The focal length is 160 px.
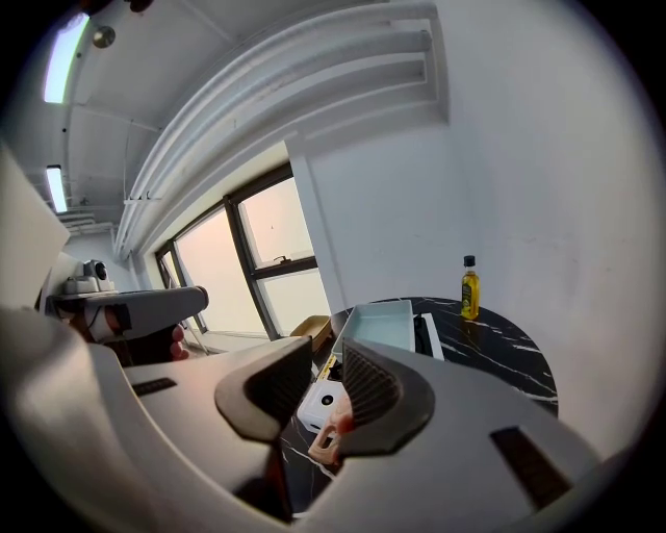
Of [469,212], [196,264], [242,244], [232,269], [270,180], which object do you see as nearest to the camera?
[469,212]

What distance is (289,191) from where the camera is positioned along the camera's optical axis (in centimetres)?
130.8

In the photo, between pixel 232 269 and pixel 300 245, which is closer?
pixel 300 245

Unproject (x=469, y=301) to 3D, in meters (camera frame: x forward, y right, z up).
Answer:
(0.394, 0.433, -0.121)

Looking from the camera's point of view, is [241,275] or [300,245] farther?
[241,275]

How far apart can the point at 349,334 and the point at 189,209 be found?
2048mm

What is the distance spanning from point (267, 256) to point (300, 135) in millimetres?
1128

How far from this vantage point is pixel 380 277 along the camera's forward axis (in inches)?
38.92

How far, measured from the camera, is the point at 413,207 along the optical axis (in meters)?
0.838

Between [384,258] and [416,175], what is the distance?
539 millimetres

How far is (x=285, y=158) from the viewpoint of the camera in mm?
1152

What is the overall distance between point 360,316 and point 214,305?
248.8 centimetres

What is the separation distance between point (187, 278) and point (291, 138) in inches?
106.32

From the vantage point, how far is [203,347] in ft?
5.704

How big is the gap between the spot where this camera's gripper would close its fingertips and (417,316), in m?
0.390

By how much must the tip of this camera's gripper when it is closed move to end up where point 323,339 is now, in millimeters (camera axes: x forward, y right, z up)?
(437, -24, -230)

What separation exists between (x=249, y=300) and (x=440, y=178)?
2.144 metres

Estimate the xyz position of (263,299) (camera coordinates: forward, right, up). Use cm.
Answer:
(169.6, -77.4, -41.7)

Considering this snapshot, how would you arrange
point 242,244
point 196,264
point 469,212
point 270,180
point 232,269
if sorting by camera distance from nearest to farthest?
1. point 469,212
2. point 270,180
3. point 242,244
4. point 232,269
5. point 196,264

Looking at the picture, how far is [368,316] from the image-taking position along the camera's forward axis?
0.439 m

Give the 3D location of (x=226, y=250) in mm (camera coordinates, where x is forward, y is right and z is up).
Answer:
(1676, -1255, 148)

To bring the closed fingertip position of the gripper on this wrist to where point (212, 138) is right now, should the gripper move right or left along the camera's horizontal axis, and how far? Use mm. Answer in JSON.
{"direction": "left", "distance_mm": 890}

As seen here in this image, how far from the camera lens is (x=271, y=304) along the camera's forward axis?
1.708 meters

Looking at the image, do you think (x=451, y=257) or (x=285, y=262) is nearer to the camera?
(x=451, y=257)

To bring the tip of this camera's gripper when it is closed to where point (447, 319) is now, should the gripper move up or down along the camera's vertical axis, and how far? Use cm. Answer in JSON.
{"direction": "down", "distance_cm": 13.8}

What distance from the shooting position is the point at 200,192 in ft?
3.974

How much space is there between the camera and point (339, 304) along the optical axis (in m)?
1.089
